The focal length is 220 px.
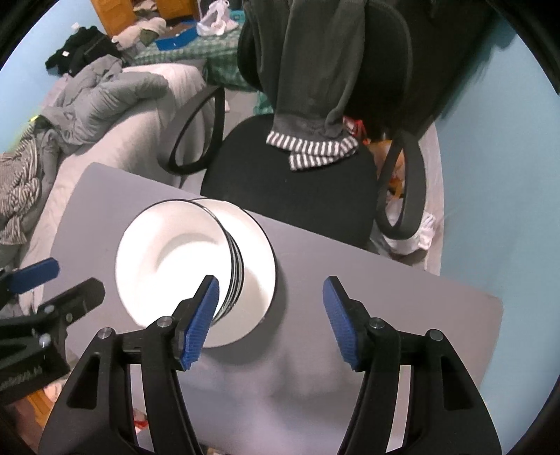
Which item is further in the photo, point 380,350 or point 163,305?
point 163,305

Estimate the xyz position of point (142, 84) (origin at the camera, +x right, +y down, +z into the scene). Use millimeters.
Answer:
(-467, -521, 550)

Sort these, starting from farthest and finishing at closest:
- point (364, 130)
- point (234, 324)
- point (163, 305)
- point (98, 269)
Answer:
point (364, 130) → point (98, 269) → point (234, 324) → point (163, 305)

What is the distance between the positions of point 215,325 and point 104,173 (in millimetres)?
351

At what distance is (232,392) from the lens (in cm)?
21.4

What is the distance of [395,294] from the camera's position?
0.792ft

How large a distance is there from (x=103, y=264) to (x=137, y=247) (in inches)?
7.68

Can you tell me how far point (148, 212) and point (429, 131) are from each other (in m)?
1.026

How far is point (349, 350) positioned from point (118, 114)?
98.6 centimetres

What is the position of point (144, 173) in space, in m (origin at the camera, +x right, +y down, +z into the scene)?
(-0.510, -0.214, 0.737)

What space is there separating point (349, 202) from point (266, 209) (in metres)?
0.204

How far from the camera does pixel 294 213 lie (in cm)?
50.3

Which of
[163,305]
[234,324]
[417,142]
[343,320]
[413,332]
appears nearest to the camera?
[343,320]

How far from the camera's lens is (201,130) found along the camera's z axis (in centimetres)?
97.4

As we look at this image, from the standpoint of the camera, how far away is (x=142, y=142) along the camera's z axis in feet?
2.214

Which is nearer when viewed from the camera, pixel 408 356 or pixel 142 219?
pixel 408 356

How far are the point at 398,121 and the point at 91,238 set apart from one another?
3.541ft

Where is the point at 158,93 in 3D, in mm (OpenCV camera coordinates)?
(-441, -520, 634)

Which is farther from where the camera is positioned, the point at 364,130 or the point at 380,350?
the point at 364,130

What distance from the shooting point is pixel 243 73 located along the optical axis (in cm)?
45.1

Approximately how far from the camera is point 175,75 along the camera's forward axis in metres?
0.703

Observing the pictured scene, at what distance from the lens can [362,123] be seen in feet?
2.662

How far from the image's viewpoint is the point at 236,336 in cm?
19.1
